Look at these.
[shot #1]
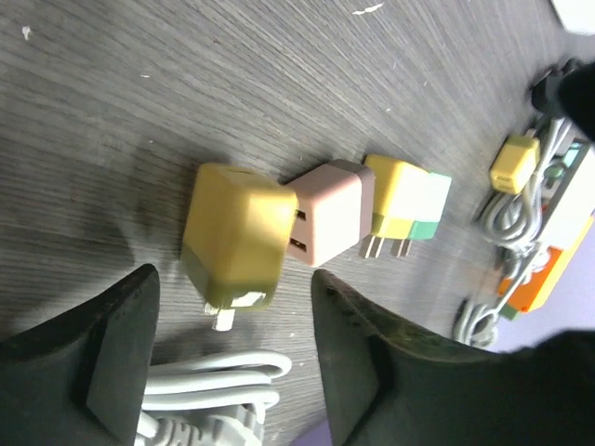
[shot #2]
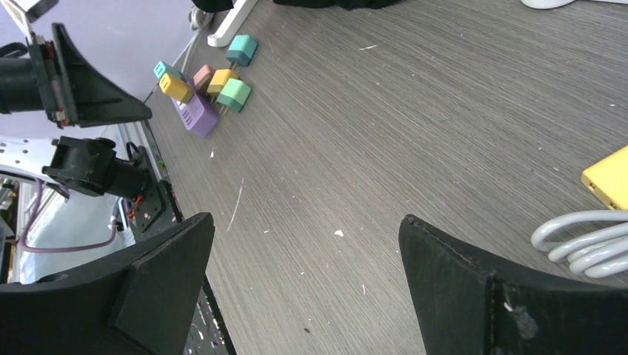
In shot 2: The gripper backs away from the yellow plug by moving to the left.
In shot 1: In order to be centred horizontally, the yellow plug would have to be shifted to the left.
